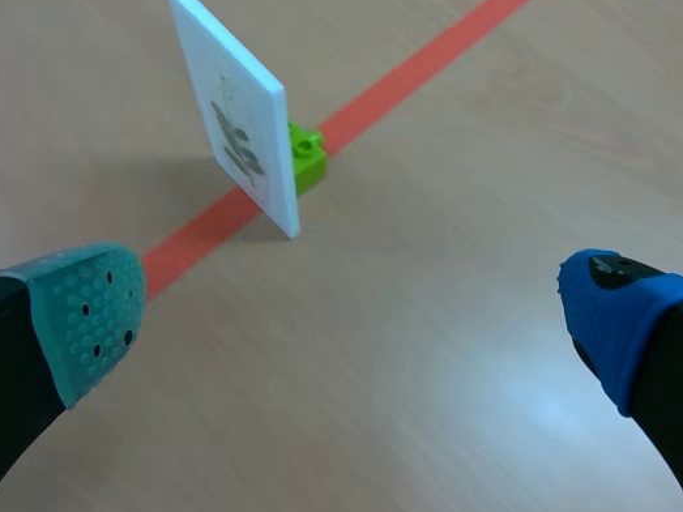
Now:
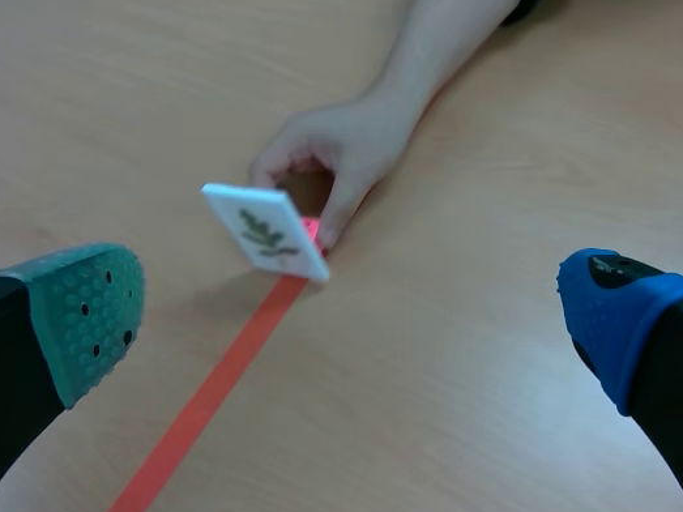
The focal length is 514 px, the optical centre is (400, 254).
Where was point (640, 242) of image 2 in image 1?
out of view
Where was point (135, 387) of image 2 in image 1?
out of view
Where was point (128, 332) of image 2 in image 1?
on the gripper
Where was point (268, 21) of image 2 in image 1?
out of view
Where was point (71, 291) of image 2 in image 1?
on the gripper
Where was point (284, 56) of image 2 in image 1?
out of view
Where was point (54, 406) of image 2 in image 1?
on the gripper
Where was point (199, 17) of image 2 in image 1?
out of view
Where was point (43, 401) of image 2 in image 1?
on the gripper
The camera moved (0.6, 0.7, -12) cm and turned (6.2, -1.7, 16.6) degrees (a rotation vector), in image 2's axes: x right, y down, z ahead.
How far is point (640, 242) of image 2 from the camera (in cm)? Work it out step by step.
Same point in image 1: out of view, so can't triangulate
Depth by eye ≈ 39.6 cm
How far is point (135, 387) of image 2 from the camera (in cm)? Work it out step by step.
Same point in image 1: out of view, so can't triangulate
Depth by eye ≈ 35.4 cm
